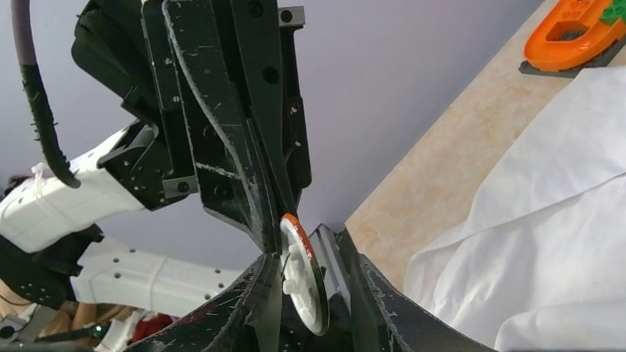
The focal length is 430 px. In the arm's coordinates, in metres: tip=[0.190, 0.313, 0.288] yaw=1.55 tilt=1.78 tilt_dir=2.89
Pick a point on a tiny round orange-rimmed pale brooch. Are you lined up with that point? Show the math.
Tiny round orange-rimmed pale brooch: at (302, 279)
Spot straight below the gripper: (313, 261)
Error right in the image ≈ -0.006 m
Error up in the image ≈ -0.004 m
Image right, in the arm's axes = (cos(yaw), sin(yaw)) = (cos(1.55), sin(1.55)) = (0.021, 1.000)
Image up, in the arm's axes = (-sin(yaw), cos(yaw)) = (-1.000, 0.021)
Move = error right × image right + error up × image up = -0.006 × (0.021, 1.000) + (-0.004) × (-1.000, 0.021) = (0.004, -0.006) m
Target = tip + move = (0.190, 0.313) + (0.004, -0.006) = (0.194, 0.307) m
Length of the move = √(0.004² + (-0.006)²) = 0.007 m
Lined up (within 0.02 m)? 0.007 < 0.02, so yes
